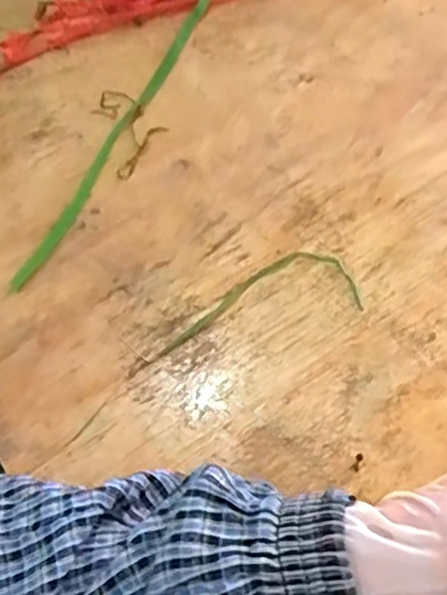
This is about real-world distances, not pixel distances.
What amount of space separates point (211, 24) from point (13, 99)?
0.14 meters

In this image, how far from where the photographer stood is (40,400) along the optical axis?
31.2 centimetres

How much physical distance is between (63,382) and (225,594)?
0.551ft

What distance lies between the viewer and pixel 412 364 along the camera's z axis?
313 mm

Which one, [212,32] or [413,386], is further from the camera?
[212,32]

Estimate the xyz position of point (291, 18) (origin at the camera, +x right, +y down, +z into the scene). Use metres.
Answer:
(0.047, -0.194, 0.443)

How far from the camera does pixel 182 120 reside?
399 mm

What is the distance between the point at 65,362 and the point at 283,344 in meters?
0.11

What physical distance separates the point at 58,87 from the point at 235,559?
335 millimetres

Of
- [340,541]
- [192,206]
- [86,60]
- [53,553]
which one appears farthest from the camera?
[86,60]

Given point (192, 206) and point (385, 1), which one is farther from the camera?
point (385, 1)

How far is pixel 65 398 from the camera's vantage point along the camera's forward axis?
1.023 ft

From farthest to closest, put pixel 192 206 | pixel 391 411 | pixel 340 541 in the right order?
pixel 192 206, pixel 391 411, pixel 340 541

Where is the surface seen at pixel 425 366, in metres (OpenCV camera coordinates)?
(0.102, 0.035, 0.312)

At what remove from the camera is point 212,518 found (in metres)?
0.19

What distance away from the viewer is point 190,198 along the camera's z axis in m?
0.37

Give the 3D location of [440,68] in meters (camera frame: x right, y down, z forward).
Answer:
(0.143, -0.151, 0.415)

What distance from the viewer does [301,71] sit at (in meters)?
0.42

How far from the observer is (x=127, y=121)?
397mm

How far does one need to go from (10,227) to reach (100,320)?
8.3 centimetres

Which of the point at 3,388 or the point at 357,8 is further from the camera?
the point at 357,8

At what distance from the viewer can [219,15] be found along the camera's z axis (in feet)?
1.46

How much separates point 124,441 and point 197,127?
0.20 m
